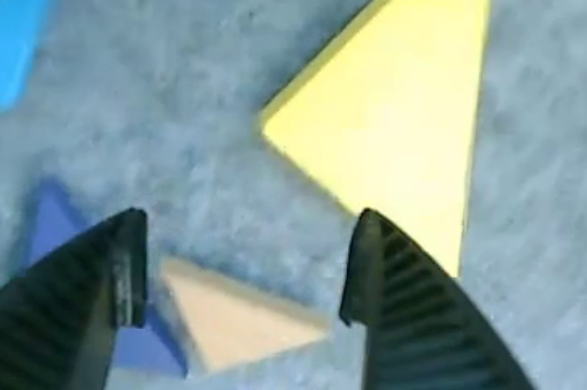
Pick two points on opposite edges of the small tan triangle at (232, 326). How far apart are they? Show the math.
True span ≈ 2.5 cm
Opposite edges: (216, 372), (248, 286)
Span in the image = √((248 − 216)² + (372 − 286)²) = 92 px
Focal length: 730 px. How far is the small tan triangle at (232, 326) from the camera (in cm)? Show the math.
Distance from the camera = focal length × true span / span in the image = 730 × 2.5 / 92 = 19.8 cm
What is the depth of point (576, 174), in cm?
17.9
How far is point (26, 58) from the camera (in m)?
0.162
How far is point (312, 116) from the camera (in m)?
0.166
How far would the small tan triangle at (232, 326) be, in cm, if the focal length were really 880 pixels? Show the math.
Distance from the camera = focal length × true span / span in the image = 880 × 2.5 / 92 = 23.9 cm
